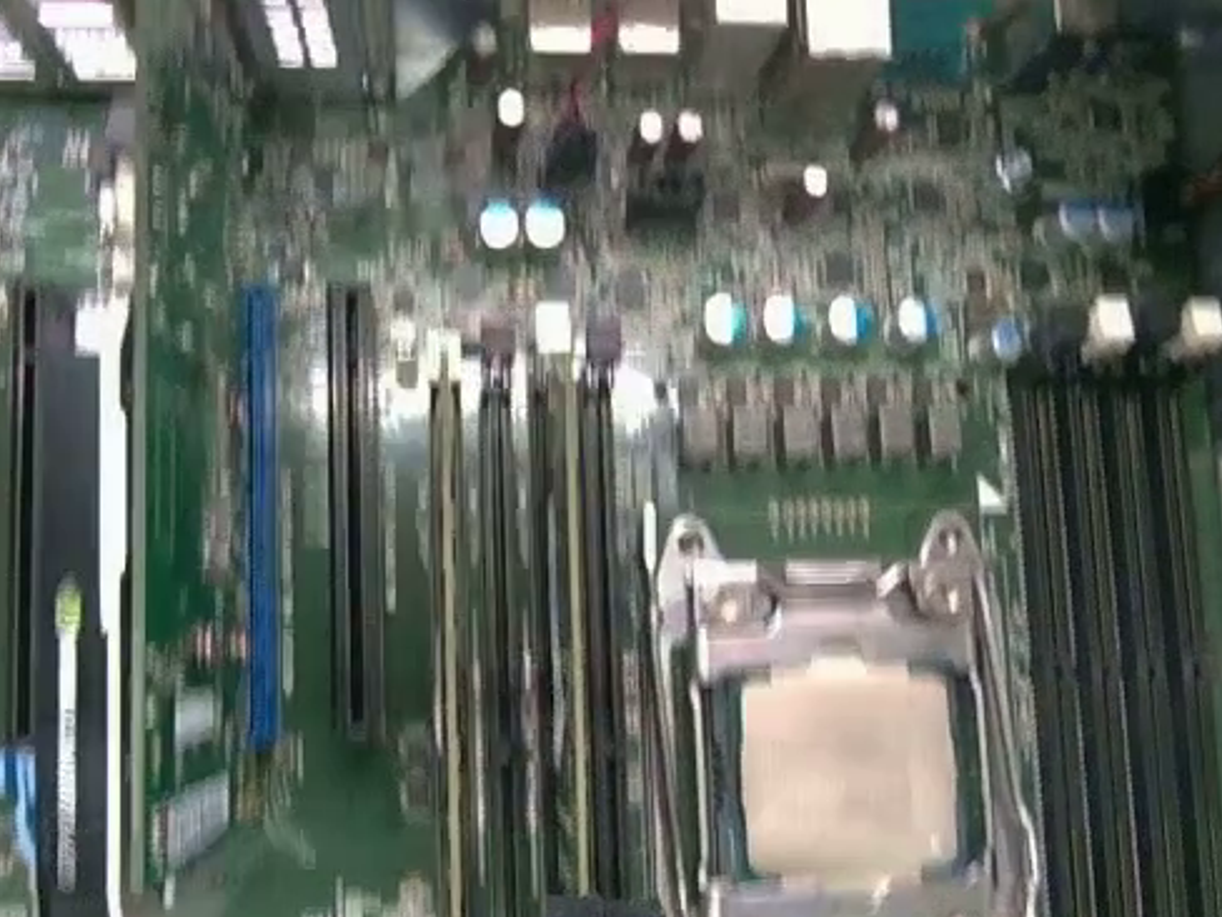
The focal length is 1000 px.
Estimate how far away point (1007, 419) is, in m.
0.213
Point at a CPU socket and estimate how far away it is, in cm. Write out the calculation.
Location: (855, 843)
Edges: (654, 772), (1017, 765)
Apparent size = √((1017 − 654)² + (772 − 765)²) = 363 px
Real size ≈ 7.5 cm
Distance from the camera = focal length × real size / apparent size = 1000 × 7.5 / 363 = 20.7 cm
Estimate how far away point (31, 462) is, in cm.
19.3
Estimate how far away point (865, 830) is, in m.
0.195
